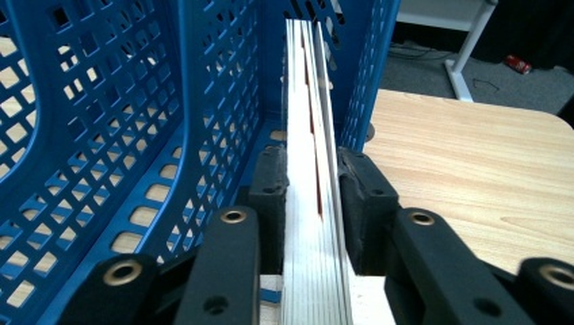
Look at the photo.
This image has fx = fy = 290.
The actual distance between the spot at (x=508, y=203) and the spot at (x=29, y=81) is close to 40.6cm.
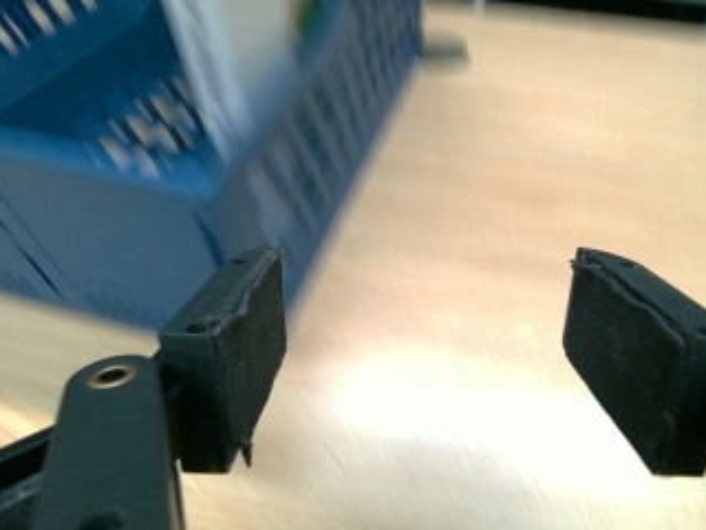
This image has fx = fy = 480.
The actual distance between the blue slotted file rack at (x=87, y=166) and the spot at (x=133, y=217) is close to 1.8cm.
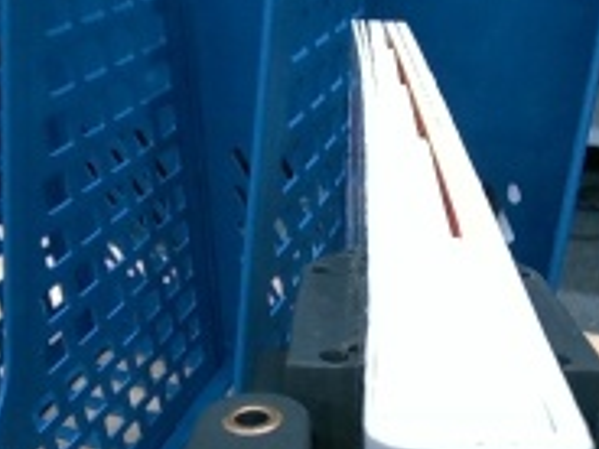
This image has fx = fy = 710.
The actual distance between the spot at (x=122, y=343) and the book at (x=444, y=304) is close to 24.1cm.
